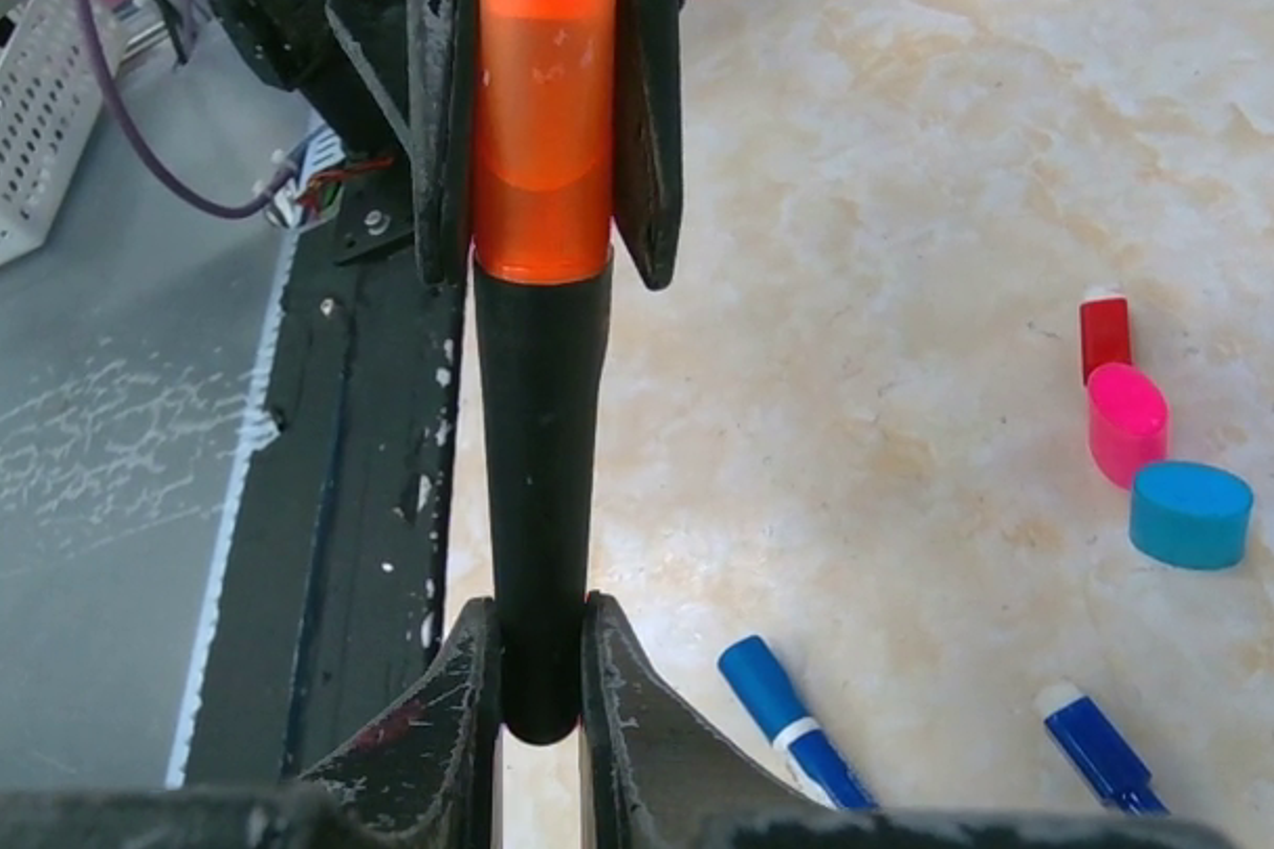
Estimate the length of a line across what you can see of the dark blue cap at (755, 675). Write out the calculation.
Actual size ≈ 2.8 cm
Opposite edges: (734, 643), (788, 724)
Size in pixels = √((788 - 734)² + (724 - 643)²) = 97 px
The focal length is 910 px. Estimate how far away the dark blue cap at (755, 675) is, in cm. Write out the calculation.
Distance from the camera = focal length · actual size / size in pixels = 910 · 2.8 / 97 = 26.3 cm
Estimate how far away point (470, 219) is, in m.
0.101
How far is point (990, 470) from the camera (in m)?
0.280
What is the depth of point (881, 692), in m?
0.264
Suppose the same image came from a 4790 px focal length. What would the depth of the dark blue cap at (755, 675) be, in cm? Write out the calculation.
Distance from the camera = focal length · actual size / size in pixels = 4790 · 2.8 / 97 = 138.3 cm
